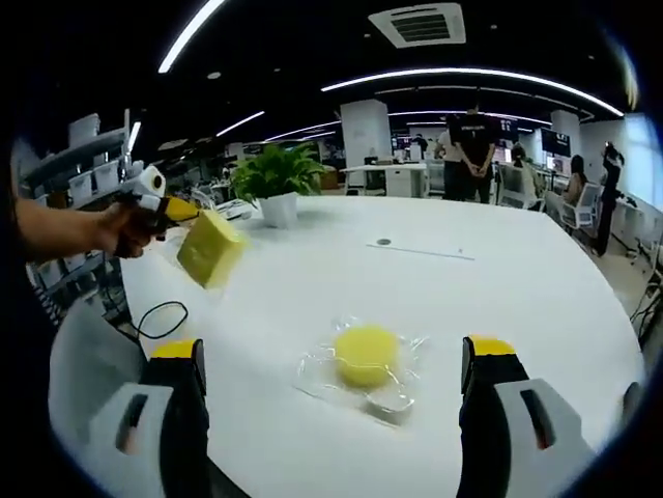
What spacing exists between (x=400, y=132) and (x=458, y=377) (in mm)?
6143

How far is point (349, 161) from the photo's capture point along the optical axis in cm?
509.5

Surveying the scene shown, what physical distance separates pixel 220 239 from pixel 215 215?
0.139 feet

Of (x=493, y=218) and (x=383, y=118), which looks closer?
(x=493, y=218)

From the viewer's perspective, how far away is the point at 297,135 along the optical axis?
5.44 meters

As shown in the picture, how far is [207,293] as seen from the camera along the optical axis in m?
0.44

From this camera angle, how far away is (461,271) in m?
0.41

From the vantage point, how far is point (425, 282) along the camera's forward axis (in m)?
0.39

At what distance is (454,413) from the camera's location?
0.511 ft

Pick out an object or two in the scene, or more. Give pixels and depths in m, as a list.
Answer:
- yellow silicone block (211, 247): 0.231 m
- round yellow block (365, 355): 0.222 m

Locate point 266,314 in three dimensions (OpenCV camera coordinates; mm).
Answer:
(-119, 123, 363)

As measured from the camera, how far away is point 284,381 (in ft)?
0.77

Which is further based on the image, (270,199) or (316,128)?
(316,128)

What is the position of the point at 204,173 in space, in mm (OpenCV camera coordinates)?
(-3513, -1966, 4976)

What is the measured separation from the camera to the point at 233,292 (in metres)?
0.44

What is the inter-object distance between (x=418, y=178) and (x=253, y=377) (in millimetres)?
3236

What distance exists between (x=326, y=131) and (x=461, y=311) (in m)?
5.90

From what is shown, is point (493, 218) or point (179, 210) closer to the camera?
point (179, 210)
